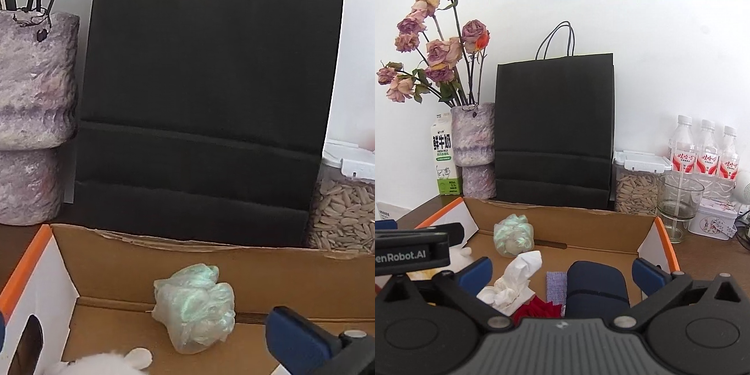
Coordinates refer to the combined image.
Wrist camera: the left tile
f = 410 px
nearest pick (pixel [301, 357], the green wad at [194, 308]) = pixel [301, 357]
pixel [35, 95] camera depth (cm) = 39.3
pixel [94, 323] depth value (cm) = 30.4
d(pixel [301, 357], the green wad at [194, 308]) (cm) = 16.6
